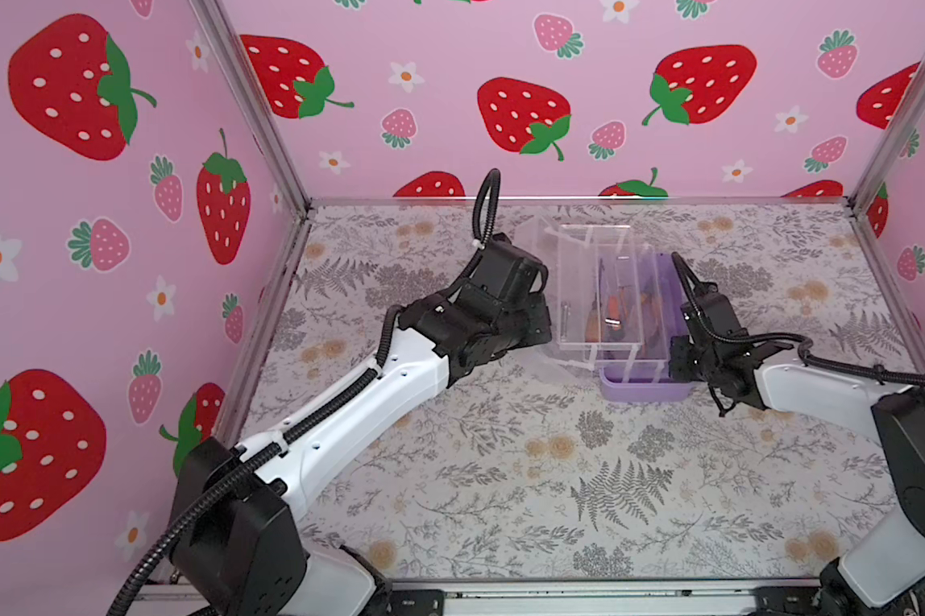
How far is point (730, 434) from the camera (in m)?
0.921
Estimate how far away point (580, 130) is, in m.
1.150
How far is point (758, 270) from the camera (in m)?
1.128
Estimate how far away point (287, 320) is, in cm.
105.8
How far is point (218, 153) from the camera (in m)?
0.991
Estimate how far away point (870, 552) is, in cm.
60.3
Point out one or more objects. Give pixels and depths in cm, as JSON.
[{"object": "purple plastic tool box", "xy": [638, 286], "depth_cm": 91.2}, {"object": "large orange handled screwdriver", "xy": [615, 330], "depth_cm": 91.2}]
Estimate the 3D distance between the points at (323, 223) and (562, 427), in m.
0.657
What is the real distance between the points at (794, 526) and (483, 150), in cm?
83.5
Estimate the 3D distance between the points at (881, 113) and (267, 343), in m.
1.206
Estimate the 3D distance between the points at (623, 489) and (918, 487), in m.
0.457
